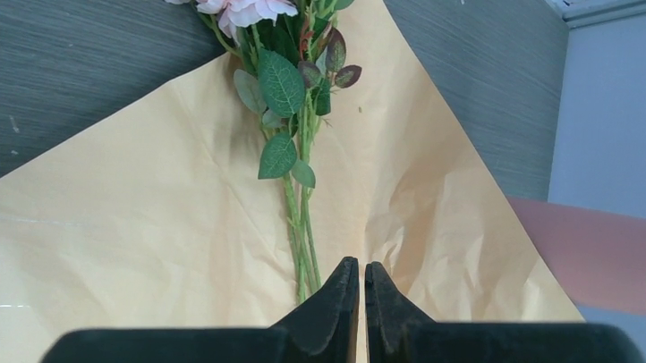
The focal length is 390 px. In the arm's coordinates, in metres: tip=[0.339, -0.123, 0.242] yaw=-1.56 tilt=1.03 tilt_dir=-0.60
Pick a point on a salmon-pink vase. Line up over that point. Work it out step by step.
Salmon-pink vase: at (607, 250)
Spot straight below the gripper: (177, 222)
Offset right in the picture ≈ 0.295 m
Offset up in the picture ≈ -0.030 m
Picture right, in the arm's axes = (cos(yaw), sin(yaw)) = (cos(-1.56), sin(-1.56)) = (0.011, -1.000)
Picture up, in the arm's axes = (-sin(yaw), cos(yaw)) = (1.000, 0.011)
Move = offset right * picture right + offset up * picture up = 0.295 * (0.011, -1.000) + (-0.030) * (1.000, 0.011) = (-0.027, -0.295) m
Target = tip + move = (0.339, -0.123) + (-0.027, -0.295) = (0.312, -0.418) m
Distance to move = sqrt((-0.027)^2 + (-0.295)^2) = 0.296 m
Lined up already (within 0.02 m)? 0.296 >= 0.02, so no
